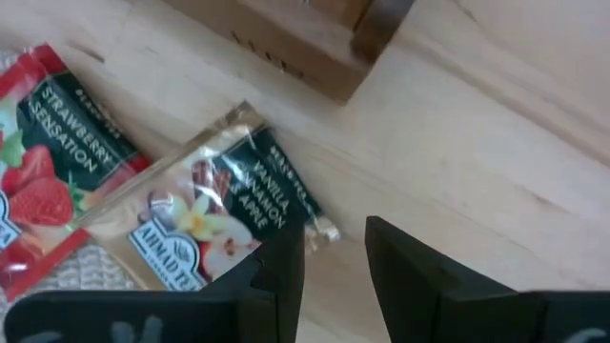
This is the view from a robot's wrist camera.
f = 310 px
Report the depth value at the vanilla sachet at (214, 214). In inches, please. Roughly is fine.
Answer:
I'd estimate 5in.
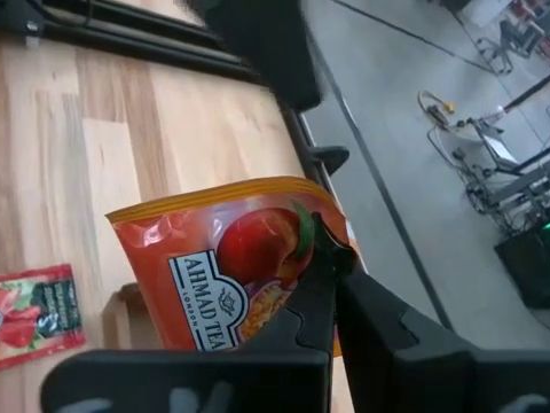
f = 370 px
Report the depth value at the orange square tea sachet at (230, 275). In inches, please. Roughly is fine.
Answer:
I'd estimate 4in.
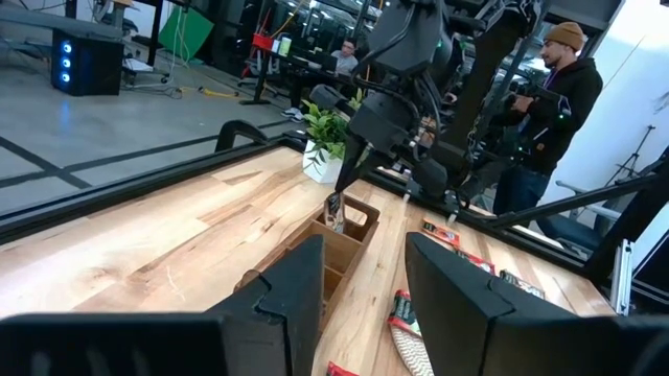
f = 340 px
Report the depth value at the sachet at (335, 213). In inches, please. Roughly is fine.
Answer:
I'd estimate 17in.
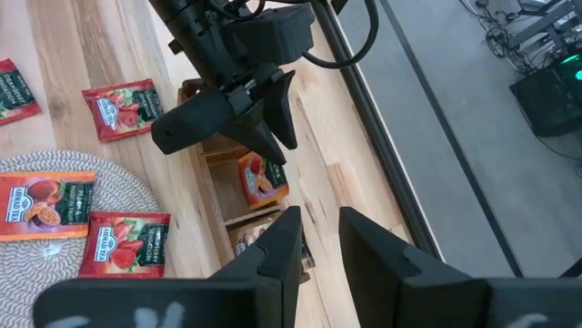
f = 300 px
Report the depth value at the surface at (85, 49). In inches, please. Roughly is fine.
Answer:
I'd estimate 14in.
